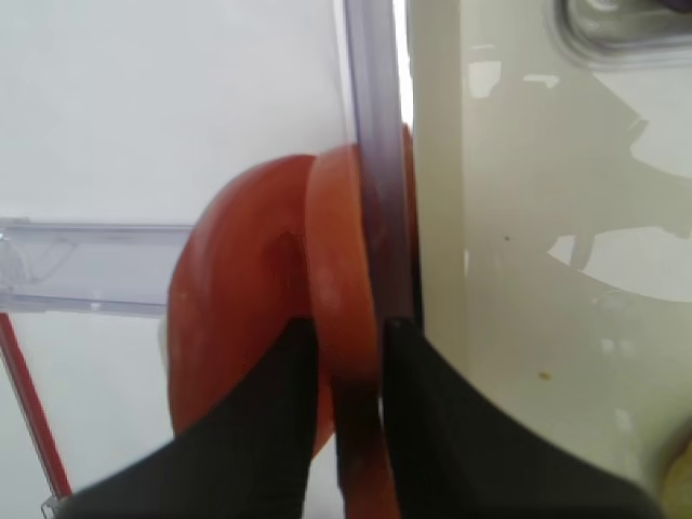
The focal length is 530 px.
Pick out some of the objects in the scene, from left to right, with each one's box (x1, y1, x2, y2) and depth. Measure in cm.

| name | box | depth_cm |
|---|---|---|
| clear plastic container | [0, 0, 404, 490] | 17.0 |
| clear plastic container | [411, 0, 692, 496] | 13.7 |
| clear plastic container | [545, 0, 692, 69] | 12.2 |

